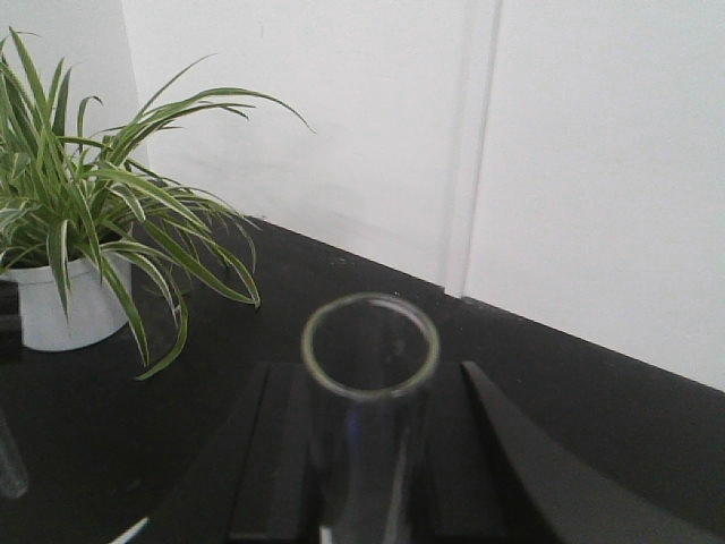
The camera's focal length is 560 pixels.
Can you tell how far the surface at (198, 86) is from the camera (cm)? 100.5
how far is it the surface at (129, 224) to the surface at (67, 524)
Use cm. 34.4
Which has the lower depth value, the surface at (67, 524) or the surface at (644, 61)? surface at (67, 524)
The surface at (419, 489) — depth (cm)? 8.4
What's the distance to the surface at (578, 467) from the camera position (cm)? 7.9
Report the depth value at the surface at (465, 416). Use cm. 9.6
